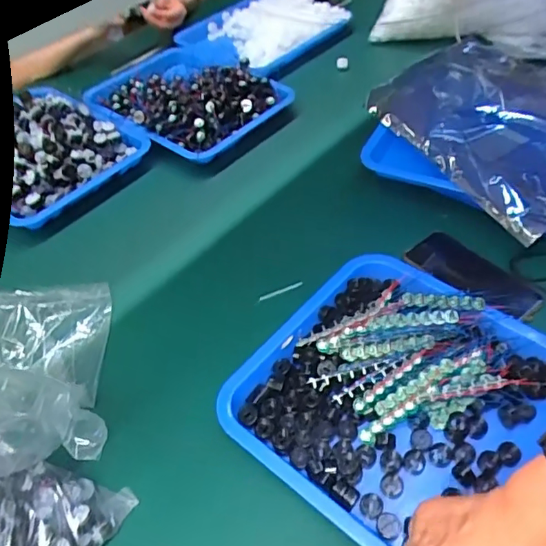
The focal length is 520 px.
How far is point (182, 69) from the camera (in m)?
0.888
